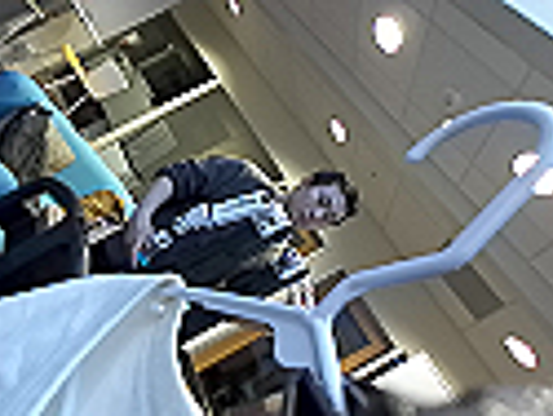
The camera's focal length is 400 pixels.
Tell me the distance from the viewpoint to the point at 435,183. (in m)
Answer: It's about 2.979 metres away.
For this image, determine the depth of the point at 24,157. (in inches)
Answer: Maybe 58.5 inches.
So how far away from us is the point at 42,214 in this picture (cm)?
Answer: Looks like 91.8 centimetres.
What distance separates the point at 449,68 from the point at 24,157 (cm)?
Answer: Close to 235.5 centimetres.
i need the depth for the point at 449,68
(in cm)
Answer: It's 250.0 centimetres away.
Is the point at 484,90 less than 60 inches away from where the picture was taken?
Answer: no
